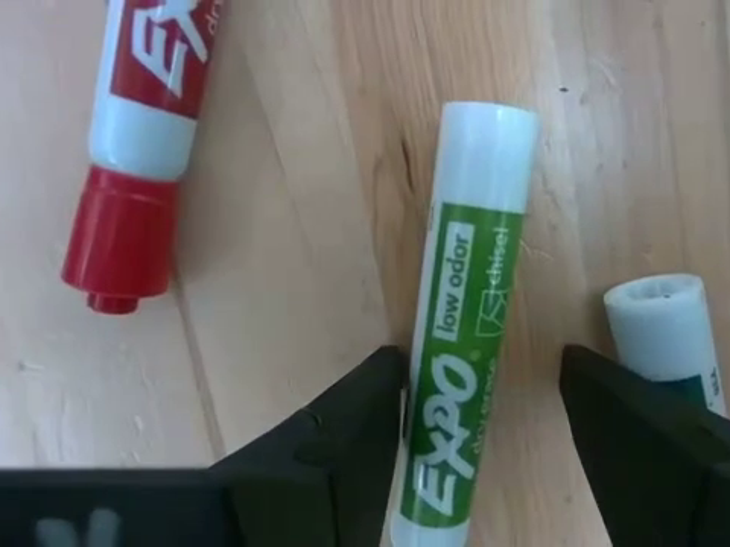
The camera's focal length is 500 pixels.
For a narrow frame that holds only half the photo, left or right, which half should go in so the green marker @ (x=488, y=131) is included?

Right

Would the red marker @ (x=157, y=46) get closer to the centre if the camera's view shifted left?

Yes

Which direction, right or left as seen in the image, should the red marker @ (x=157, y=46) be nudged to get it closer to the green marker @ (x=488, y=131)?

Right

